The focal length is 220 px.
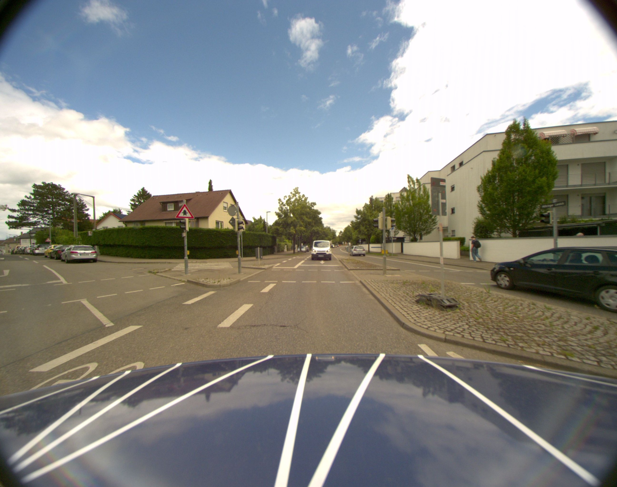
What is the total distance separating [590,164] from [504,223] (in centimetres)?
1347

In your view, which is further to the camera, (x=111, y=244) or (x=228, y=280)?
(x=111, y=244)

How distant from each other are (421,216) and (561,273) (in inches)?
908

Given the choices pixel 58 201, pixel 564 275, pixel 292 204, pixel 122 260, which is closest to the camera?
pixel 564 275

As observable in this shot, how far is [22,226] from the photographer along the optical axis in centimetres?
5413

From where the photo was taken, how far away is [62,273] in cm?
1274

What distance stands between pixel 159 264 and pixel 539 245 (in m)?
25.7

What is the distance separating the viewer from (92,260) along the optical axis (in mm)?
17735

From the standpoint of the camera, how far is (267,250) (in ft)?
97.4

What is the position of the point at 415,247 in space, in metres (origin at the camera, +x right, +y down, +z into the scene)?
(12.82, 0.15, 26.21)

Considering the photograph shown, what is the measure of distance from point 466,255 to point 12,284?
30.6 meters

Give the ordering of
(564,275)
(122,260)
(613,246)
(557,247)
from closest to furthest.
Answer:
(564,275), (613,246), (557,247), (122,260)

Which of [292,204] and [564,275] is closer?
[564,275]

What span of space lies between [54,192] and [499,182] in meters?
89.2

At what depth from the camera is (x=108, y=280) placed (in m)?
10.4

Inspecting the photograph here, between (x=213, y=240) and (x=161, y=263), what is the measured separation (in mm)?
4712

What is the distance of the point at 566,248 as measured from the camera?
1077cm

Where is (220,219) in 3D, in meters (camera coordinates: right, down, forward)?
(-12.27, -3.66, 29.72)

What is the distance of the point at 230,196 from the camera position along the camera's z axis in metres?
32.3

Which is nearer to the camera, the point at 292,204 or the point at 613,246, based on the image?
the point at 613,246

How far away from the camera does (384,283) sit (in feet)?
27.7

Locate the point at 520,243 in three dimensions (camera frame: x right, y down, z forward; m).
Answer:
(12.73, -0.17, 13.07)

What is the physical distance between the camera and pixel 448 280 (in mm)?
9617
